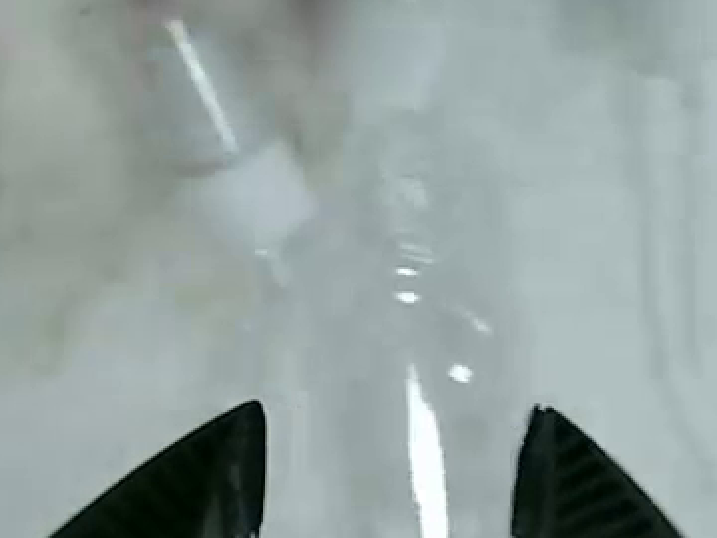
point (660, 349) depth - 8 in
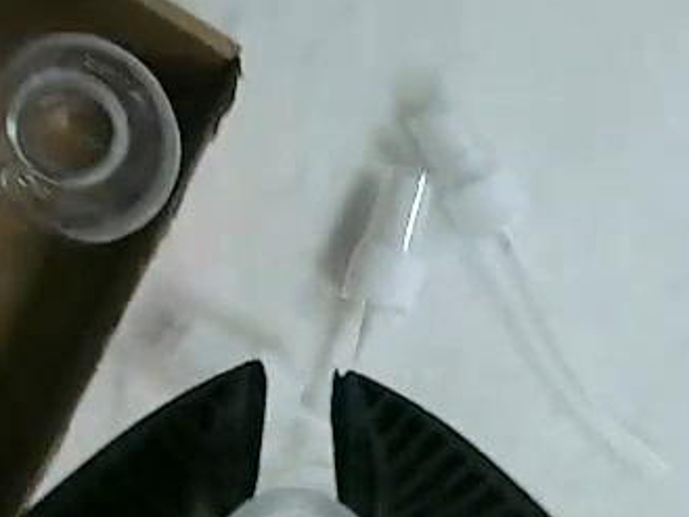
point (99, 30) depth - 10 in
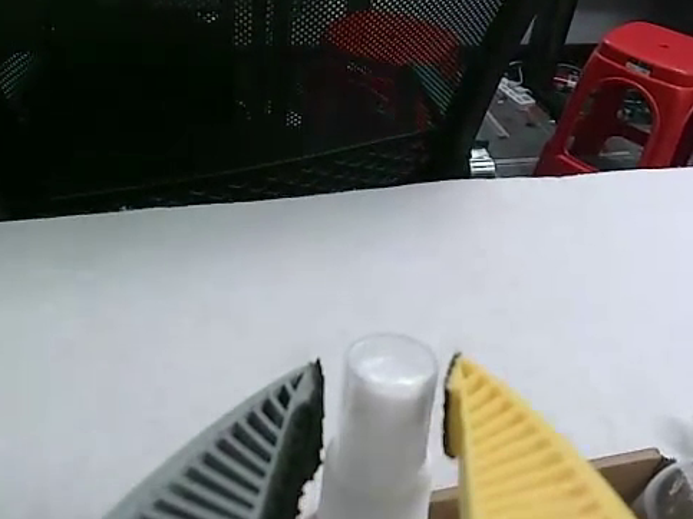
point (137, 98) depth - 19 in
